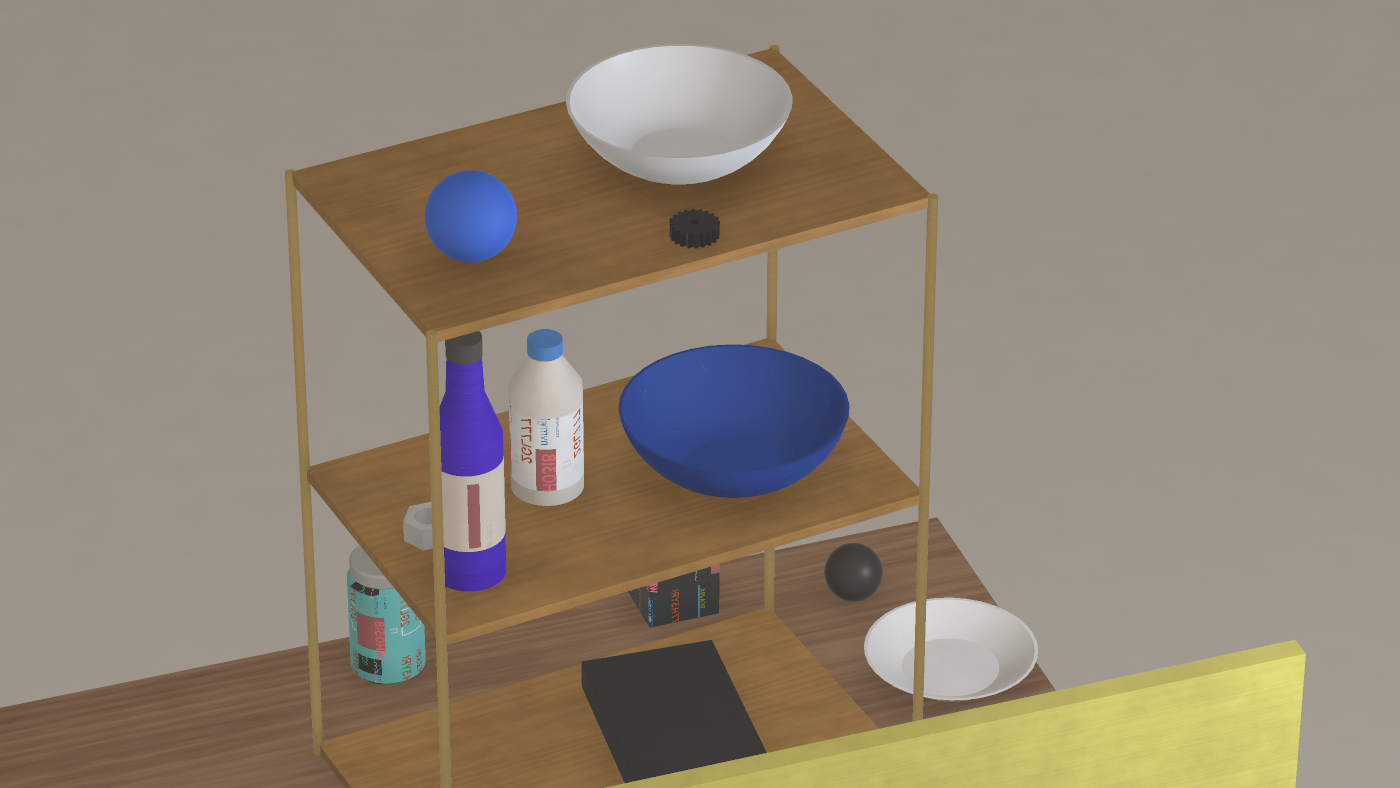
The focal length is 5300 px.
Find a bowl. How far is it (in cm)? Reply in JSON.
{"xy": [679, 111], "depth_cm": 442.8}
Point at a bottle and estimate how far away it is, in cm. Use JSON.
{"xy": [471, 472], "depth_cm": 431.1}
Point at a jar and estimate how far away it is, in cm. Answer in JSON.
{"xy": [381, 626], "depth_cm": 473.6}
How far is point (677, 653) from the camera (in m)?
4.752
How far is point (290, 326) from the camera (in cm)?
694.6
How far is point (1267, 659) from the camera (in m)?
4.217
